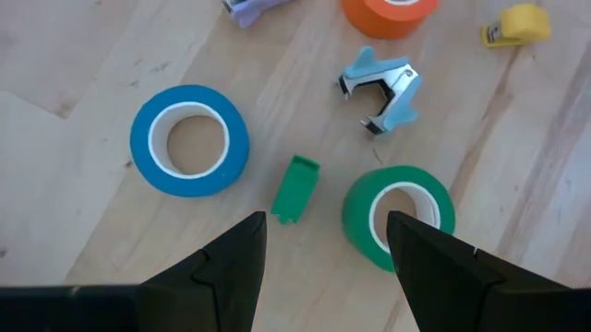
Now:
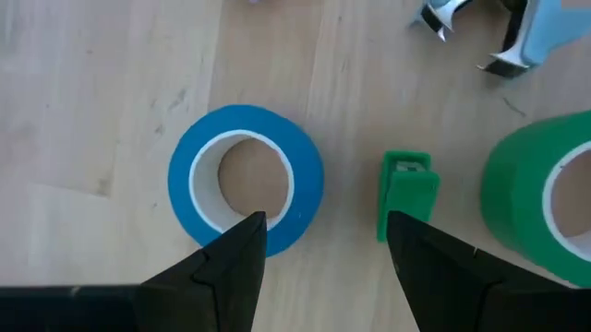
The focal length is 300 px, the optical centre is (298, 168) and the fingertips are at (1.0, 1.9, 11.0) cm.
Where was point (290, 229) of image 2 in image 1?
[213, 182]
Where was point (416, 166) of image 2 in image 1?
[308, 168]
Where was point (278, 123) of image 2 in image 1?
[231, 109]
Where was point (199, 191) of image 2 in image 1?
[155, 139]
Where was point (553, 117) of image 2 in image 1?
[393, 166]
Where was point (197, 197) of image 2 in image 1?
[152, 141]
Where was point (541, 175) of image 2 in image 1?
[374, 194]
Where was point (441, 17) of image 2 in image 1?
[348, 86]
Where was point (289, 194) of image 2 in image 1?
[221, 157]
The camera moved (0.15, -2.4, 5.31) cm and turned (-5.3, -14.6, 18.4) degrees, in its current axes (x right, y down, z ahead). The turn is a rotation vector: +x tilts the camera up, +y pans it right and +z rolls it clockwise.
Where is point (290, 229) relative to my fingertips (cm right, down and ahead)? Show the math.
Match in image 1: (213, 182)
Lens distortion: small
With the camera's turn undone = (213, 182) rotated by (5.3, 14.6, -18.4) degrees = (295, 168)
Parallax in y = 168 - 229 = -61 px
Pixels from centre = 168 - 168 = 0 px
Depth = (focal length * move down - pixels from centre * move ahead) / parallax = (300 * (-2.4) - 0 * 5.31) / (-61) = (-720 - 0) / (-61) = -720 / (-61) = 11.8 cm
Right of the camera = (x - centre x) * depth / focal length = (290 - 298) * 11.8 / 300 = -0.3 cm
Down from the camera = (y - centre y) * depth / focal length = (229 - 168) * 11.8 / 300 = 2.4 cm
From the fingertips = (right, down, depth) - fingertips = (-0.3, 2.4, 11.8) - (1.0, 1.9, 11.0) = (-1.3, 0.5, 0.8) cm
Would closing now pinch that exact spot? maybe
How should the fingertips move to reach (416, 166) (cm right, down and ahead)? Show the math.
Match in image 1: (308, 168)
Lens distortion: small
With the camera's turn undone = (308, 168) rotated by (5.3, 14.6, -18.4) degrees = (381, 124)
Parallax in y = 124 - 166 = -42 px
Pixels from centre = 124 - 168 = -44 px
Depth = (focal length * move down - pixels from centre * move ahead) / parallax = (300 * (-2.4) - (-44) * 5.31) / (-42) = (-720 - (-233.64)) / (-42) = -486.36 / (-42) = 11.6 cm
Right of the camera = (x - centre x) * depth / focal length = (416 - 298) * 11.6 / 300 = 4.6 cm
Down from the camera = (y - centre y) * depth / focal length = (166 - 168) * 11.6 / 300 = -0.1 cm
From the fingertips = (right, down, depth) - fingertips = (4.6, -0.1, 11.6) - (1.0, 1.9, 11.0) = (3.6, -2.0, 0.6) cm
Would closing now pinch that exact spot? maybe
